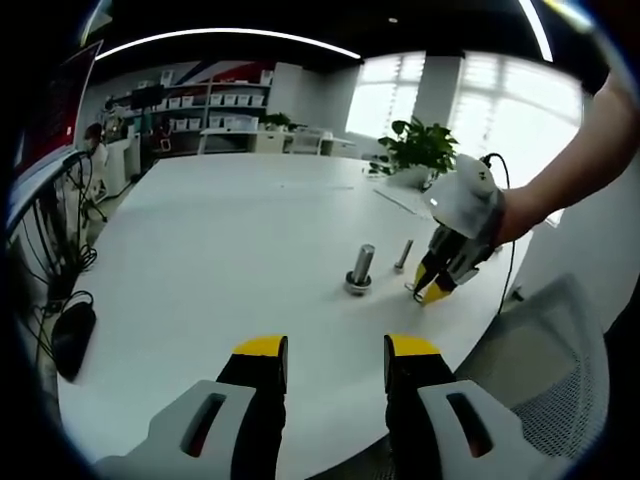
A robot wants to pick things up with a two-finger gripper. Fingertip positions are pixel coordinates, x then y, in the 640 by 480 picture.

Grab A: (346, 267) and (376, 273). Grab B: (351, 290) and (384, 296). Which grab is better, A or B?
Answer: A

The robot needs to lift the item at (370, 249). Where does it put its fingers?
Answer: [[347, 256], [375, 281]]

